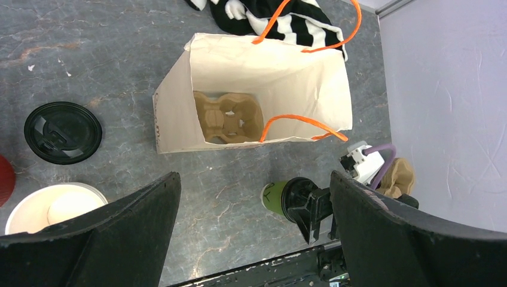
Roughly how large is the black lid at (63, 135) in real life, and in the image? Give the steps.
Real size: about 9.4 cm
Endpoints: (63, 101), (63, 164)
Size in pixels = 164 - 101 = 63 px
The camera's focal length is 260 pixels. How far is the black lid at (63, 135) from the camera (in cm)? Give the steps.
Depth = focal length * real size / size in pixels = 260 * 9.4 / 63 = 38.8 cm
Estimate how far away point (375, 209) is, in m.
0.091
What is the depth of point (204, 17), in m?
0.554
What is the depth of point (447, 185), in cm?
74.9
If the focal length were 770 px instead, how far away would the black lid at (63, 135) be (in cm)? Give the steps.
Depth = focal length * real size / size in pixels = 770 * 9.4 / 63 = 114.9 cm
